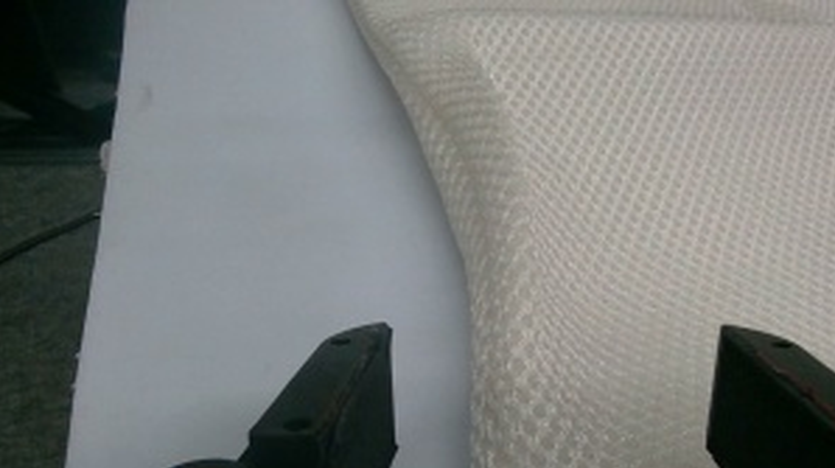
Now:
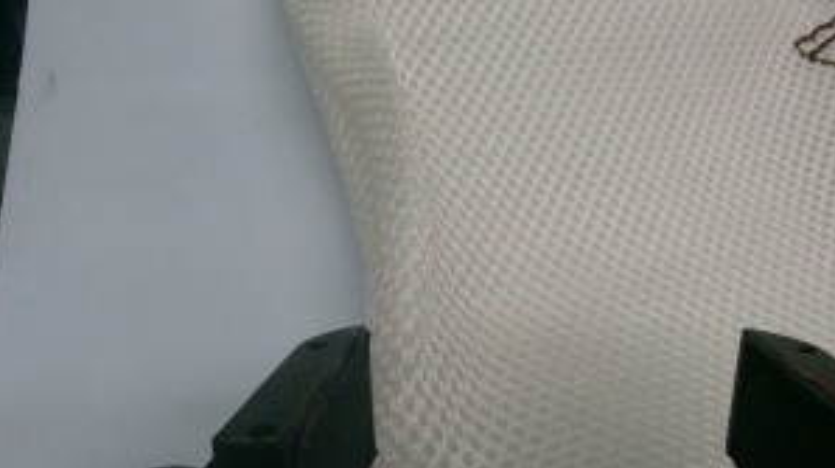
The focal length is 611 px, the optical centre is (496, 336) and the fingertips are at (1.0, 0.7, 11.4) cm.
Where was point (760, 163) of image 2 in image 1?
[830, 181]
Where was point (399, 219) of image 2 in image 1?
[503, 223]
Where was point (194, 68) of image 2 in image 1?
[285, 87]
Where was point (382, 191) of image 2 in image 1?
[487, 197]
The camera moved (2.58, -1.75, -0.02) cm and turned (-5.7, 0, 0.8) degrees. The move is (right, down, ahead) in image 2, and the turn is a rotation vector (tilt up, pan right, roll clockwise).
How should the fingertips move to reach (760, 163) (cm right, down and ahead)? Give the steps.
Same point in image 1: (830, 181)
Lens distortion: small
With the camera's turn undone = (830, 181) rotated by (5.7, 0, -0.8) degrees = (838, 110)
Disparity in x = 838 - 760 = 78 px
Pixels from centre = 838 - 496 = 342 px
Depth = (focal length * move right - pixels from centre * move ahead) / disparity = (611 * 2.58 - 342 * (-0.02)) / 78 = (1576.38 - (-6.84)) / 78 = 1583.22 / 78 = 20.3 cm
Right of the camera = (x - centre x) * depth / focal length = (760 - 496) * 20.3 / 611 = 8.8 cm
Down from the camera = (y - centre y) * depth / focal length = (163 - 336) * 20.3 / 611 = -5.7 cm
Offset = (right, down, depth) - fingertips = (8.8, -5.7, 20.3) - (1.0, 0.7, 11.4) = (7.8, -6.4, 8.9) cm
If I closed now, would that point be between the fingertips? no
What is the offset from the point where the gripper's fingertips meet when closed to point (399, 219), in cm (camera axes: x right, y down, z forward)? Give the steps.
Same point in image 1: (503, 223)
Lens distortion: small
With the camera's turn undone = (503, 223) rotated by (5.7, 0, -0.8) degrees = (501, 159)
Disparity in x = 501 - 399 = 102 px
Pixels from centre = 501 - 496 = 5 px
Depth = (focal length * move right - pixels from centre * move ahead) / disparity = (611 * 2.58 - 5 * (-0.02)) / 102 = (1576.38 - (-0.1)) / 102 = 1576.48 / 102 = 15.5 cm
Right of the camera = (x - centre x) * depth / focal length = (399 - 496) * 15.5 / 611 = -2.5 cm
Down from the camera = (y - centre y) * depth / focal length = (219 - 336) * 15.5 / 611 = -3.0 cm
Offset = (right, down, depth) - fingertips = (-2.5, -3.0, 15.5) - (1.0, 0.7, 11.4) = (-3.5, -3.7, 4.1) cm
If I closed now, would that point be between the fingertips? no
